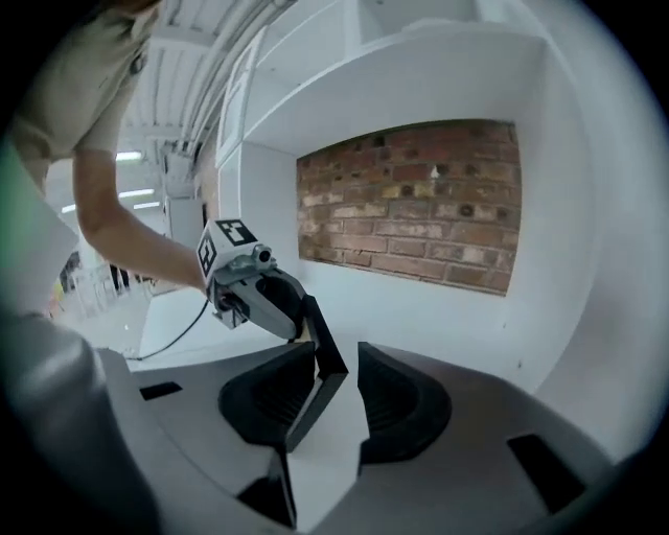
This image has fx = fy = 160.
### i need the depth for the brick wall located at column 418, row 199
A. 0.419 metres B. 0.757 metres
A.

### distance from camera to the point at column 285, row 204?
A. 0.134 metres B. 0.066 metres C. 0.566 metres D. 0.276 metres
C.

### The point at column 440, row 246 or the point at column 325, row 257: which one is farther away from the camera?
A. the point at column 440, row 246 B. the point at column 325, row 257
B.

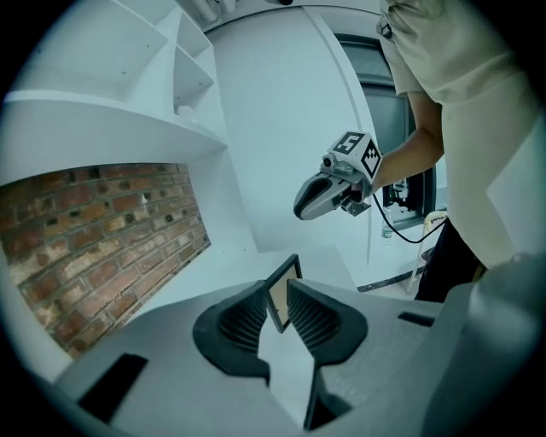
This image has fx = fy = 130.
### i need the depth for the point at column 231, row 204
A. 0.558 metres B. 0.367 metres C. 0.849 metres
A.

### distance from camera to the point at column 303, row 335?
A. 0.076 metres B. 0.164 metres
A.

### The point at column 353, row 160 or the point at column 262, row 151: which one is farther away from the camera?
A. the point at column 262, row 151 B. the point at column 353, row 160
A.

